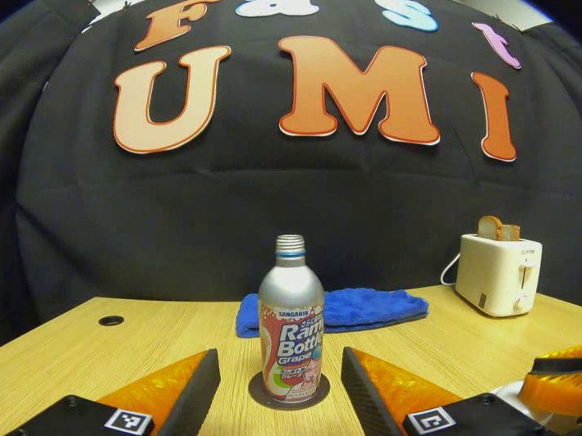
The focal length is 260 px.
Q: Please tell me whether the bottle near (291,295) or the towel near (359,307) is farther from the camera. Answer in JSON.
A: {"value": "towel"}
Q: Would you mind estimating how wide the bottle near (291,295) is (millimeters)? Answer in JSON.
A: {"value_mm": 57}
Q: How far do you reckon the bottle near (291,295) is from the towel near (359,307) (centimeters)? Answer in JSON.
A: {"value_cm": 29.5}
